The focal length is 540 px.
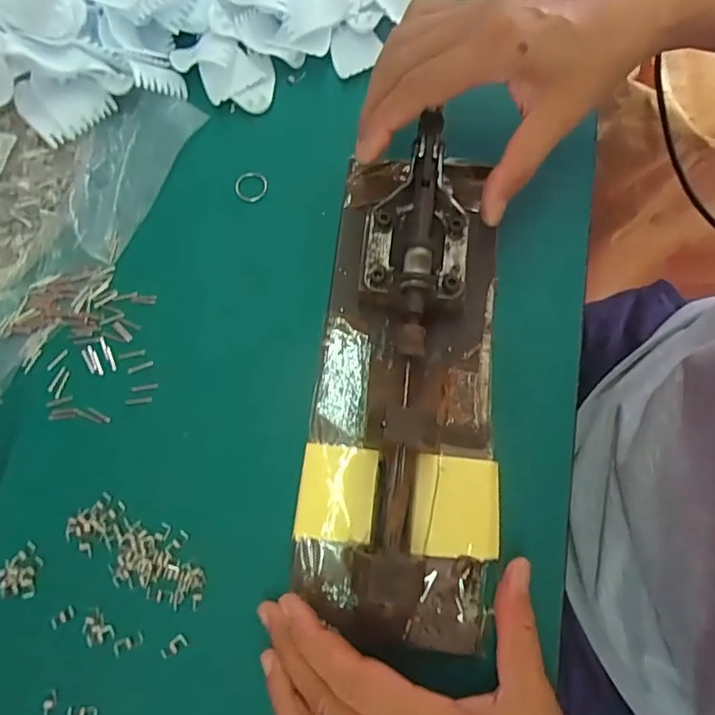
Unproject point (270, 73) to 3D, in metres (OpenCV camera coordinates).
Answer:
(-0.059, -0.191, 0.362)

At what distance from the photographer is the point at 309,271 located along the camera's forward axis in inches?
13.51

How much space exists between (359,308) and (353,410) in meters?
0.062

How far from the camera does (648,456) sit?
33.3 centimetres

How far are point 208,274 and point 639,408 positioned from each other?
0.963ft

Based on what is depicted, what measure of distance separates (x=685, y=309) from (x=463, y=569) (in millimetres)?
296

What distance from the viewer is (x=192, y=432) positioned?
0.316 metres

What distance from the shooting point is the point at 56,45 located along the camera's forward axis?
0.326 meters

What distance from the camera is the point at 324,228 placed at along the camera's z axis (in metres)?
0.351

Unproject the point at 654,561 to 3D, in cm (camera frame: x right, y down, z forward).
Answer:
(17.8, 12.2, 32.2)

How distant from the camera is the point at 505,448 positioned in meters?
0.301

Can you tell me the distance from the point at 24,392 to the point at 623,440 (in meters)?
0.376

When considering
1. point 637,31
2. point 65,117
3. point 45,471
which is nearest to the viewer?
point 637,31

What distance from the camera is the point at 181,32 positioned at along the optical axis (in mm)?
372

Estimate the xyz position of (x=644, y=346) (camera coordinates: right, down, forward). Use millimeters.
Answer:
(222, -8, 416)

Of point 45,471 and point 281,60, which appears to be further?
point 281,60

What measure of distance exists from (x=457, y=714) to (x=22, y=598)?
0.233 meters

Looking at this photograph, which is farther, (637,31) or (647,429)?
(647,429)

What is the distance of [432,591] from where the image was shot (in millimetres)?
283

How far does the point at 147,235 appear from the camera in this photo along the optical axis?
340 mm

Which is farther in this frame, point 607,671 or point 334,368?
point 607,671

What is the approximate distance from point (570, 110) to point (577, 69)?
0.019 metres

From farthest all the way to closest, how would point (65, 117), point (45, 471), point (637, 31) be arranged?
point (65, 117)
point (45, 471)
point (637, 31)
